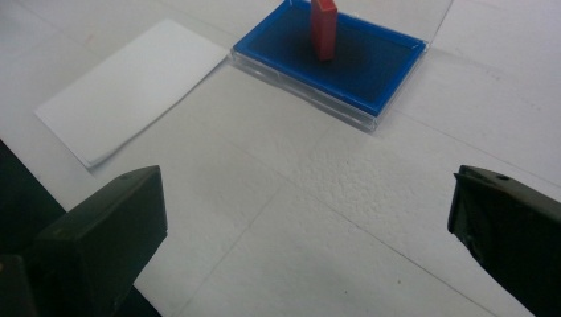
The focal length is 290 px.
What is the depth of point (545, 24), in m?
0.244
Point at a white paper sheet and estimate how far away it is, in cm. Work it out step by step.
Position in the image: (107, 106)
Opposite edges: (62, 140), (197, 34)
Size in the image = sqrt((197 - 62)^2 + (140 - 34)^2) = 172 px
Physical size: about 15.0 cm
Distance = focal length * physical size / size in the image = 290 * 15.0 / 172 = 25.3 cm
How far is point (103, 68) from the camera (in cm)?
26.9
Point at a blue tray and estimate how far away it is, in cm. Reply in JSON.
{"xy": [361, 77], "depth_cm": 21.3}
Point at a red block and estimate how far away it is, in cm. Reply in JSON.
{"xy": [322, 38], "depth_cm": 20.8}
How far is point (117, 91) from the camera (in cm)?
25.1
